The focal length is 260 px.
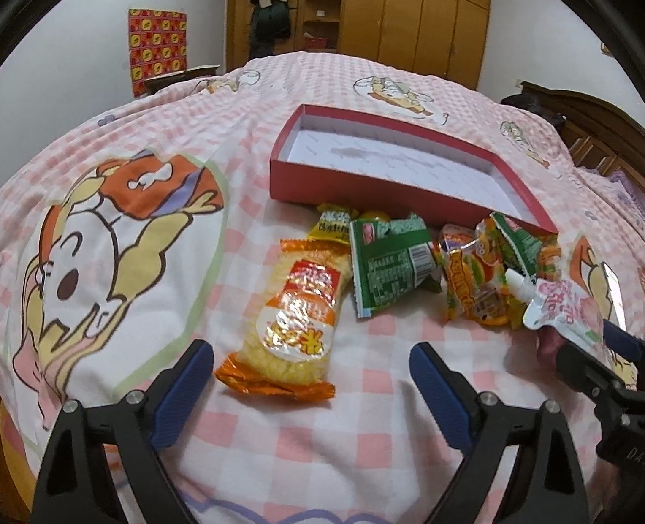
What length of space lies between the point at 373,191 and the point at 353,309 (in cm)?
8.2

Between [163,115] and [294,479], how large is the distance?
0.490 m

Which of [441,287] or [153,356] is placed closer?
[153,356]

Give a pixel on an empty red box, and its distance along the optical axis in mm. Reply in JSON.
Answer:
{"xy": [353, 190], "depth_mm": 170}

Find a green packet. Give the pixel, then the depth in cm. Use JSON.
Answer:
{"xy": [390, 267], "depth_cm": 13.7}

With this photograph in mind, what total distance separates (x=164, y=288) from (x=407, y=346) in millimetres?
140

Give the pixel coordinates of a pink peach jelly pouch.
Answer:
(563,311)

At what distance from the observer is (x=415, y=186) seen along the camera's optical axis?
164 millimetres

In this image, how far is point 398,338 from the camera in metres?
0.130

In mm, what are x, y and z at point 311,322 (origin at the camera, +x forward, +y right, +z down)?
(113, -5, 27)

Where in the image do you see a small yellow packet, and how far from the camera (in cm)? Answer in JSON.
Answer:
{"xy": [330, 225], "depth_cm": 16.1}

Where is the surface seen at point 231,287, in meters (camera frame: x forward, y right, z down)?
(0.137, -0.051, 0.014)

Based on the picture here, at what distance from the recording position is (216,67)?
161.8cm

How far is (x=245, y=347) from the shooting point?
0.103 m

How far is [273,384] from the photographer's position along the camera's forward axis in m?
0.100

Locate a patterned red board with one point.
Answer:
[157, 47]

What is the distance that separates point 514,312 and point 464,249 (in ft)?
0.213

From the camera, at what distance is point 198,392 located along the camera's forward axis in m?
0.087

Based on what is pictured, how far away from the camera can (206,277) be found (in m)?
0.138

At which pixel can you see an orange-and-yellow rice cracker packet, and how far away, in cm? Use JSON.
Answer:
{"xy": [296, 317], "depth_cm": 11.4}

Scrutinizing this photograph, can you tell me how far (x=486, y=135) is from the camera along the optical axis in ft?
1.830

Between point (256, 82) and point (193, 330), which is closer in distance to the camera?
point (193, 330)

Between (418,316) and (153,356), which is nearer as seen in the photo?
(153,356)
